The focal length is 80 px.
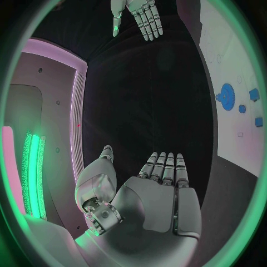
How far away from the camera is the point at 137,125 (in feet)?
2.068

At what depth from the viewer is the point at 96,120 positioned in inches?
35.14

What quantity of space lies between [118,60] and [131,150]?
2.642 ft

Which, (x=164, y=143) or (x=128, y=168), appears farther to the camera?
(x=128, y=168)

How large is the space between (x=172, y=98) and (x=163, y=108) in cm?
9.3

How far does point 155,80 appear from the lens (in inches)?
21.19

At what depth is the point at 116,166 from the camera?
2.475 feet

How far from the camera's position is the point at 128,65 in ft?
2.139

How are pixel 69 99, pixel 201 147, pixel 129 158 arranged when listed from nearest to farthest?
pixel 201 147 → pixel 129 158 → pixel 69 99

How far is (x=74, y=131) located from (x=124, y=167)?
0.927 metres

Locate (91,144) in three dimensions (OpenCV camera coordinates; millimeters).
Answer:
(-615, 128, 972)

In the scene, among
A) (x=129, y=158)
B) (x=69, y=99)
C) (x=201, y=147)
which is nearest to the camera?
(x=201, y=147)

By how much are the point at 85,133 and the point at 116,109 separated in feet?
2.310

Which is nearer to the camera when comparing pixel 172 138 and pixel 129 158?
pixel 172 138

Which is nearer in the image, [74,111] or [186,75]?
[186,75]

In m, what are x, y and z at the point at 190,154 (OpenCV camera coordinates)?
(0.404, 0.122, 0.445)

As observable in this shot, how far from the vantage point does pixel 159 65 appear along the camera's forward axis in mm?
515

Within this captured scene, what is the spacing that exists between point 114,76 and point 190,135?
86.9 centimetres

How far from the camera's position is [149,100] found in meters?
0.573

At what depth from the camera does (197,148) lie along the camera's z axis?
42.0 centimetres

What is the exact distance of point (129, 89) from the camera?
2.152 ft

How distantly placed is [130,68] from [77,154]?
1.193 metres

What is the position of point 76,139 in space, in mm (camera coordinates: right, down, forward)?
(-907, 70, 974)
